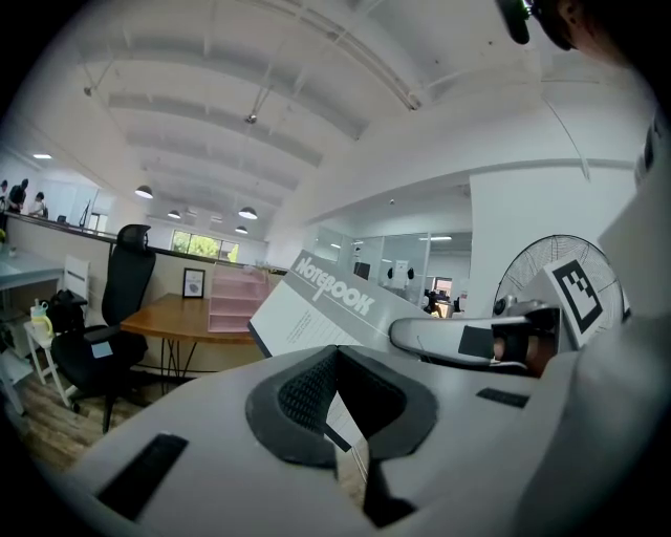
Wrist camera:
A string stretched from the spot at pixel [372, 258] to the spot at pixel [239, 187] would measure 469 centimeters.
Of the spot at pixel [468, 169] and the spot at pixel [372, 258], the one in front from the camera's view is the spot at pixel [468, 169].
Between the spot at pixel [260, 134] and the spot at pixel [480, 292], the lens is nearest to the spot at pixel [480, 292].
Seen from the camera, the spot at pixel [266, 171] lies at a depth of 376 centimeters.
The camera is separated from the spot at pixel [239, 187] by 428 centimeters.
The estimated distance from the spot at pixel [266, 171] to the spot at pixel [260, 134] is 125 centimeters.
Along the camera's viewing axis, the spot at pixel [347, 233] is 483 centimeters out.
